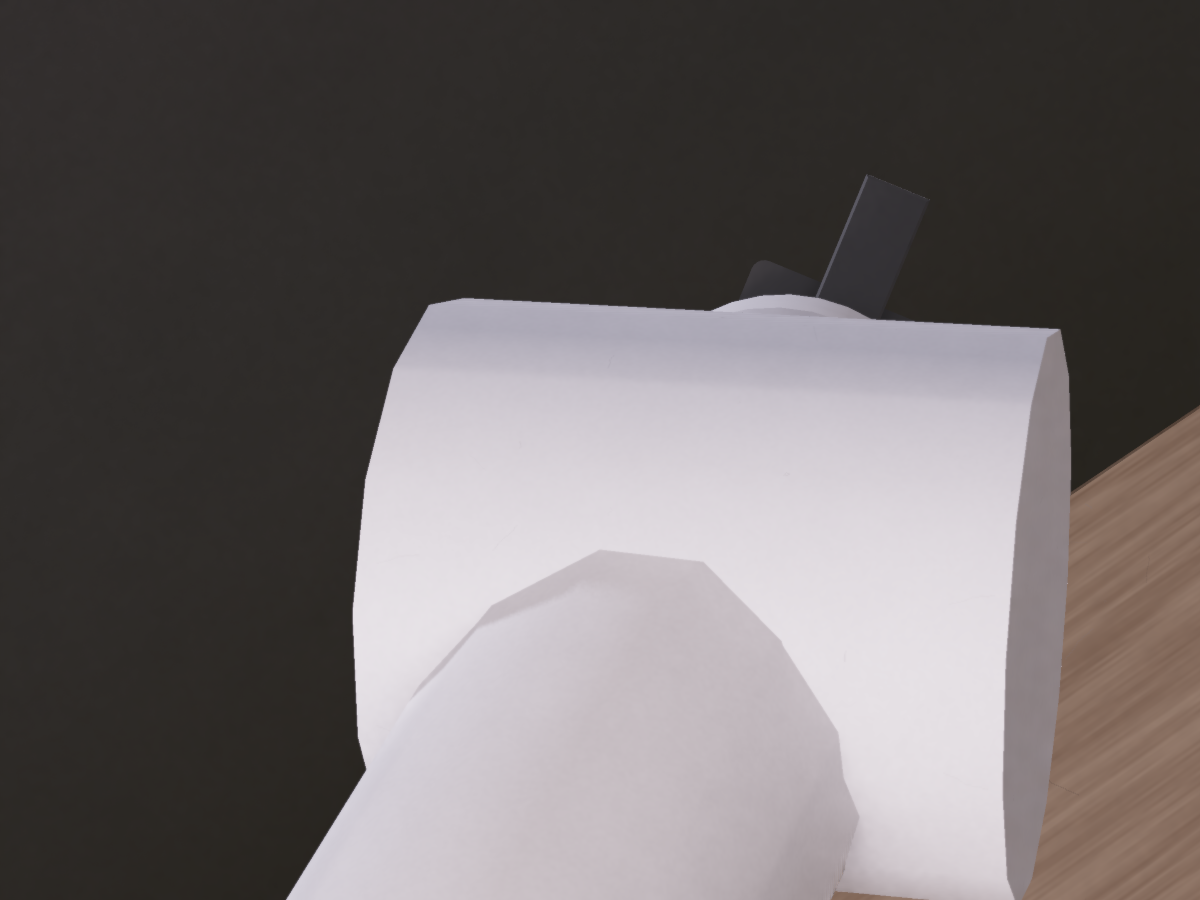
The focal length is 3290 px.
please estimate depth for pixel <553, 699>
Roughly 376 mm.

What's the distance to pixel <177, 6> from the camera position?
Roughly 1009 mm.

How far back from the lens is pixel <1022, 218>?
Roughly 1366 mm.

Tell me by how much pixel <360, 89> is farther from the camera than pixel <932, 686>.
Roughly 697 mm.

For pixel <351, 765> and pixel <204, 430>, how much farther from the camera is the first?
Roughly 200 mm.

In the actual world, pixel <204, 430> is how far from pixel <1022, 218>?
Roughly 389 mm.

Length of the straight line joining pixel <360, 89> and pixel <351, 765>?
Roughly 369 mm.

